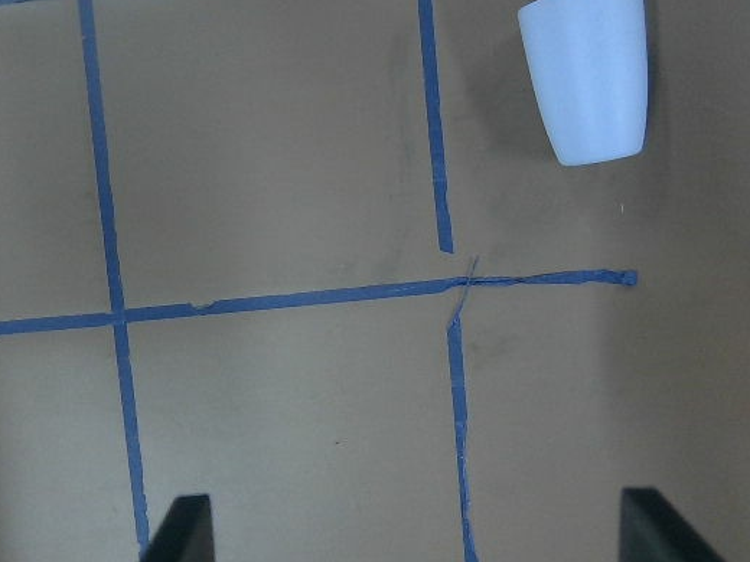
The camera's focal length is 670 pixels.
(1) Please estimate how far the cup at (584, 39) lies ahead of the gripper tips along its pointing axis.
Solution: 269 mm
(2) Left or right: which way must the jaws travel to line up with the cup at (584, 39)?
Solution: right
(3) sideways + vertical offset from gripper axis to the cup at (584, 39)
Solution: right 122 mm and up 169 mm
